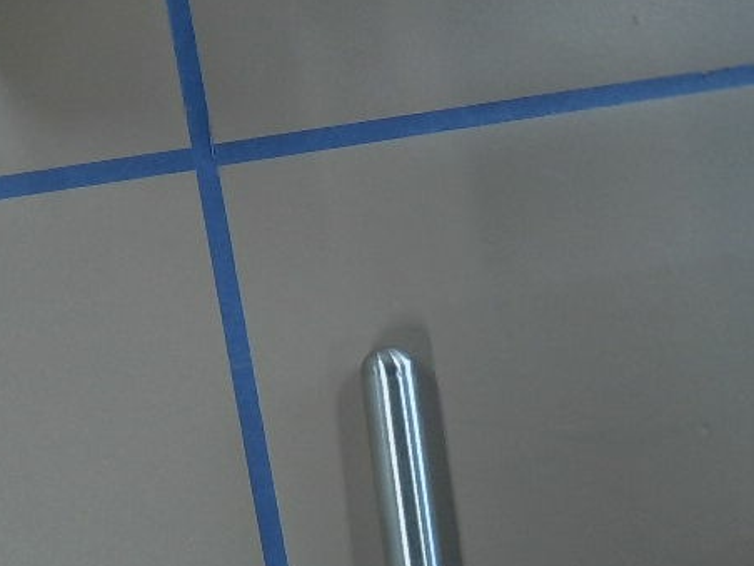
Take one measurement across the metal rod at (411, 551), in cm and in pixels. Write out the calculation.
Real size ~ 2.3 cm
Endpoints: (385, 554), (438, 548)
Apparent size = sqrt((438 - 385)**2 + (554 - 548)**2) = 53 px
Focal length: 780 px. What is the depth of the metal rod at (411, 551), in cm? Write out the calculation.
Distance from the camera = focal length * real size / apparent size = 780 * 2.3 / 53 = 33.8 cm
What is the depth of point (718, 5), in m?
0.360
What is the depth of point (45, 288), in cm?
33.5
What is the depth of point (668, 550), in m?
0.360
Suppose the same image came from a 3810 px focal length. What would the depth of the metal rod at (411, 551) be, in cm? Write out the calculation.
Distance from the camera = focal length * real size / apparent size = 3810 * 2.3 / 53 = 165.3 cm
